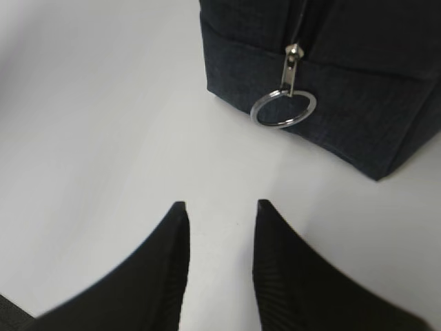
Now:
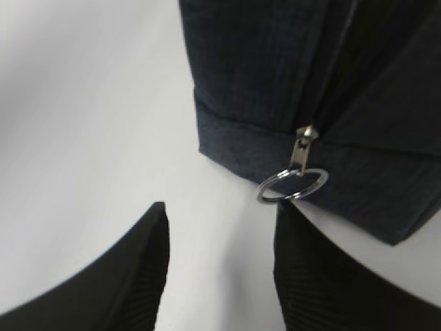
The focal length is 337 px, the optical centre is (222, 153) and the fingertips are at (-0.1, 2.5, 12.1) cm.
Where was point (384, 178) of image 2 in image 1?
[362, 102]
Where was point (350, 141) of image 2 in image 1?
[330, 59]
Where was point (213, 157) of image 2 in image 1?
[218, 91]
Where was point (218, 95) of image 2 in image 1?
[219, 11]
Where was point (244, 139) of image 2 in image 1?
[242, 60]
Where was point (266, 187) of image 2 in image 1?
[261, 111]
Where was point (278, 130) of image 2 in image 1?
[270, 49]
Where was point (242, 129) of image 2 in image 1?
[239, 49]
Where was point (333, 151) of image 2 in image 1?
[317, 71]
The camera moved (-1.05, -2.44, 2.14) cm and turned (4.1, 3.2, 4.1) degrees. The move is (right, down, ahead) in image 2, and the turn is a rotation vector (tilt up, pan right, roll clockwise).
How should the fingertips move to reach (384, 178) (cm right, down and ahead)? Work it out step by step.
Match in image 1: (362, 102)
Lens distortion: small
With the camera's turn undone = (362, 102) rotated by (-4.1, -3.2, -4.1) degrees = (336, 118)
Shift in y = 118 − 178 = -60 px
Pixels from centre = 118 − 153 = -35 px
Depth = (focal length × move down − pixels from centre × move ahead) / shift = (337 × (-2.44) − (-35) × 2.14) / (-60) = (-822.28 − (-74.9)) / (-60) = -747.38 / (-60) = 12.5 cm
Right of the camera = (x − centre x) × depth / focal length = (384 − 222) × 12.5 / 337 = 6.0 cm
Down from the camera = (y − centre y) × depth / focal length = (178 − 153) × 12.5 / 337 = 0.9 cm
Offset = (right, down, depth) − fingertips = (6.0, 0.9, 12.5) − (-0.1, 2.5, 12.1) = (6.1, -1.6, 0.4) cm
Is that point where the fingertips would close? no
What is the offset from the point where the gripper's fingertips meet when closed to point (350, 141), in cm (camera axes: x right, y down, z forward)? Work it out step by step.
Match in image 1: (330, 59)
Lens distortion: small
With the camera's turn undone = (330, 59) rotated by (-4.1, -3.2, -4.1) degrees = (302, 79)
Shift in y = 79 − 141 = -62 px
Pixels from centre = 79 − 153 = -74 px
Depth = (focal length × move down − pixels from centre × move ahead) / shift = (337 × (-2.44) − (-74) × 2.14) / (-62) = (-822.28 − (-158.36)) / (-62) = -663.92 / (-62) = 10.7 cm
Right of the camera = (x − centre x) × depth / focal length = (350 − 222) × 10.7 / 337 = 4.1 cm
Down from the camera = (y − centre y) × depth / focal length = (141 − 153) × 10.7 / 337 = -0.4 cm
Offset = (right, down, depth) − fingertips = (4.1, -0.4, 10.7) − (-0.1, 2.5, 12.1) = (4.2, -2.9, -1.4) cm
Is that point where the fingertips would close? no
